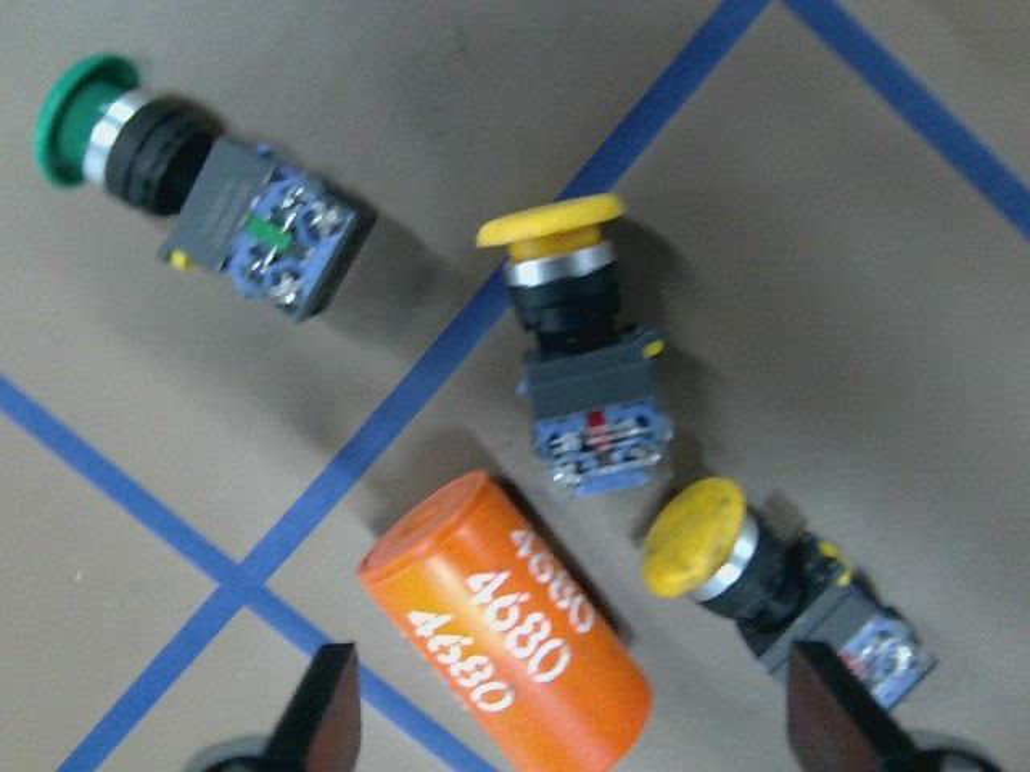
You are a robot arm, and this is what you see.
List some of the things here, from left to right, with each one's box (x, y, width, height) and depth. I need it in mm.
1. green push button switch: [34, 55, 104, 132], 178 mm
2. orange cylindrical battery: [359, 471, 291, 301], 188 mm
3. yellow push button switch: [476, 193, 150, 69], 176 mm
4. yellow push button switch: [642, 478, 105, 119], 199 mm

